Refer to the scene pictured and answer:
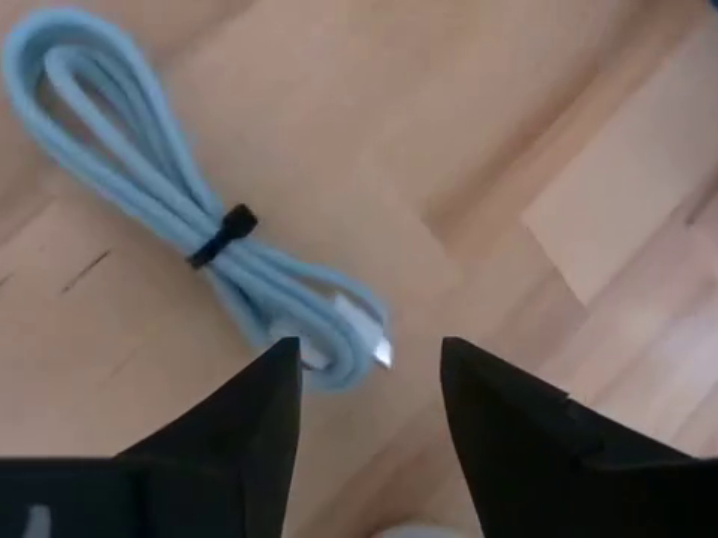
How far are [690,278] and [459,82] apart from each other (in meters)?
0.117

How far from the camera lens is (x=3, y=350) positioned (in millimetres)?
106

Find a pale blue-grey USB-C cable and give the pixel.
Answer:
(163, 190)

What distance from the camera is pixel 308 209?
5.08 inches

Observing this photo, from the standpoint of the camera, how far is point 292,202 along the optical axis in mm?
127

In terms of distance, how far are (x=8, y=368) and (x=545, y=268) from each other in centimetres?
15.3

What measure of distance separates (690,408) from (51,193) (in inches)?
8.93

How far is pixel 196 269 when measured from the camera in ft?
0.367

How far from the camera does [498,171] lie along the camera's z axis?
0.149 meters

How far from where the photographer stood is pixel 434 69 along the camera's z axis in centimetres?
13.8

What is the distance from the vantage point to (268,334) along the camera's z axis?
0.118m

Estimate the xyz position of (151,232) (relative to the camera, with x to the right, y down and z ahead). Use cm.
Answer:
(-5.1, -0.9, 11.5)

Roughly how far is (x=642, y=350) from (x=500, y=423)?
0.127m

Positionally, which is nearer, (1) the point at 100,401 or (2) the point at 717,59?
(1) the point at 100,401

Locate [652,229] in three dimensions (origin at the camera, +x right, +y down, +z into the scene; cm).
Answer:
(10.3, -1.4, 17.4)

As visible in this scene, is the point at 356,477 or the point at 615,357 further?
the point at 615,357

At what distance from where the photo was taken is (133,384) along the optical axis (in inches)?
4.63

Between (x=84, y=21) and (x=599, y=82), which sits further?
(x=599, y=82)
